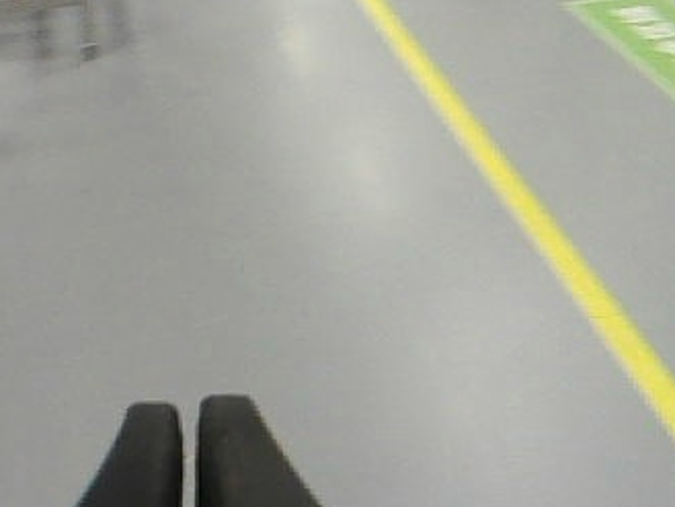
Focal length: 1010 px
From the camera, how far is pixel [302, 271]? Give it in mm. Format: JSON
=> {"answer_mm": 1823}
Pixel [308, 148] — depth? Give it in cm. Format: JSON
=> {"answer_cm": 219.0}
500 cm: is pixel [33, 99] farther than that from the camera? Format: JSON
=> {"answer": false}
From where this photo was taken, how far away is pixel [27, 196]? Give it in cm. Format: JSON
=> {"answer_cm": 203.8}
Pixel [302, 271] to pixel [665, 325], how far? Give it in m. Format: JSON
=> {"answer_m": 0.590}
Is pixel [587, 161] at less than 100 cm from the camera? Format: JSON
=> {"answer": false}
